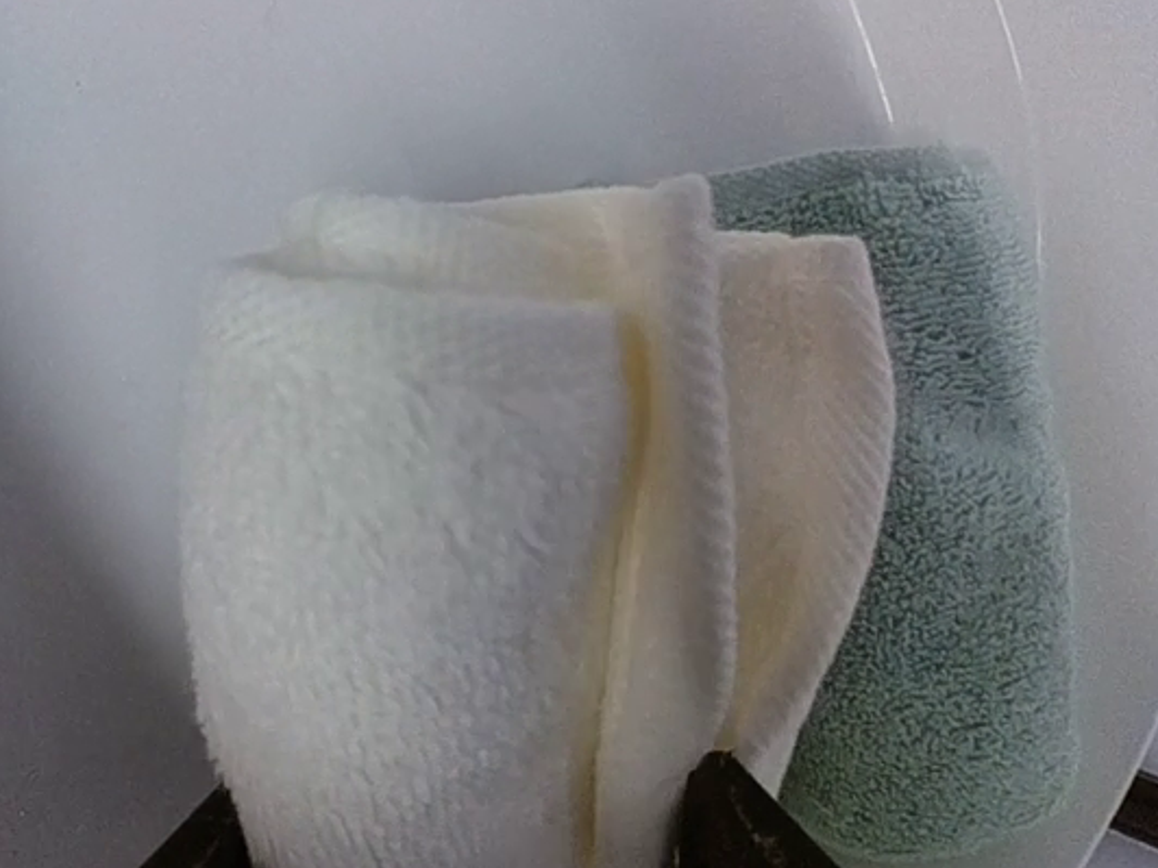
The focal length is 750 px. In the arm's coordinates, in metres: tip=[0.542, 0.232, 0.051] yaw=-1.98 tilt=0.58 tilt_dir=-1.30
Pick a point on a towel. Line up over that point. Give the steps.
Towel: at (937, 740)
Where the gripper would land: (487, 795)
Offset right in the picture ≈ 0.077 m
Offset up in the picture ≈ -0.007 m (as if seen from straight overhead; perspective puts the point's pixel above the landing spot)
Picture right, in the arm's axes = (cos(yaw), sin(yaw)) = (cos(-1.98), sin(-1.98)) = (-0.398, -0.917)
Picture up, in the arm's axes = (-sin(yaw), cos(yaw)) = (0.917, -0.398)
Move = offset right × picture right + offset up × picture up = 0.077 × (-0.398, -0.917) + (-0.007) × (0.917, -0.398) = (-0.037, -0.068) m
Goal = tip + move = (0.542, 0.232) + (-0.037, -0.068) = (0.505, 0.164) m
Length of the move = √((-0.037)² + (-0.068)²) = 0.077 m
Lined up before moving (within 0.02 m)? 0.077 ≥ 0.02, so no
